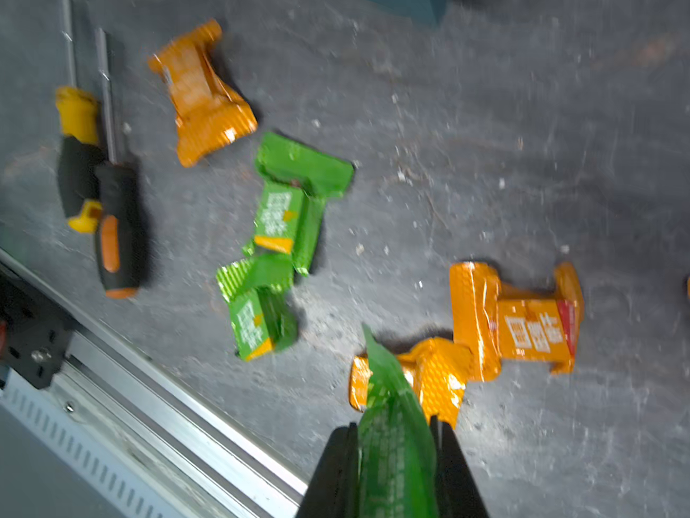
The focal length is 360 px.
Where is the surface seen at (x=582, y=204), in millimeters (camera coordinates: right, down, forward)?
(142, -30, 196)

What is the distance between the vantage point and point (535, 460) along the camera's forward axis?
21.2 cm

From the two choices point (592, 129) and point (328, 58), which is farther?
point (328, 58)

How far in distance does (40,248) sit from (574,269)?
1.459ft

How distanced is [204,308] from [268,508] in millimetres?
154

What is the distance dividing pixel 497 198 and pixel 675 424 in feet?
0.521

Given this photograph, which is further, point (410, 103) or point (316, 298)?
point (316, 298)

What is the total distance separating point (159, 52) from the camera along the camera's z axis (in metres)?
0.302

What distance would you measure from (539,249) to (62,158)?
0.357 metres

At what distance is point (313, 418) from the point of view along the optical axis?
0.879 ft

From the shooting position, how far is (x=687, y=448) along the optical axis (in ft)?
0.599

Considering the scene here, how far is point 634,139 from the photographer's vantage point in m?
0.185

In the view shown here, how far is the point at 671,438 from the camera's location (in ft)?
0.607

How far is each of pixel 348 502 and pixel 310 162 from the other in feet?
0.705

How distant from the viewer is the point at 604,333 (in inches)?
7.68

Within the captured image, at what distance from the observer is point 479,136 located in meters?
0.216

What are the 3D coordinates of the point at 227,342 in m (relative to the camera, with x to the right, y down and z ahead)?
(-0.090, 0.061, 0.292)

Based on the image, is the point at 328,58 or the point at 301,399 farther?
the point at 301,399

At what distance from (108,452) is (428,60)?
0.397 m

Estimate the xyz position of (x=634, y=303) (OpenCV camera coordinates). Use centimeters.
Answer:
(16.9, 2.4, 18.9)

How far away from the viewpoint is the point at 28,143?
14.15 inches
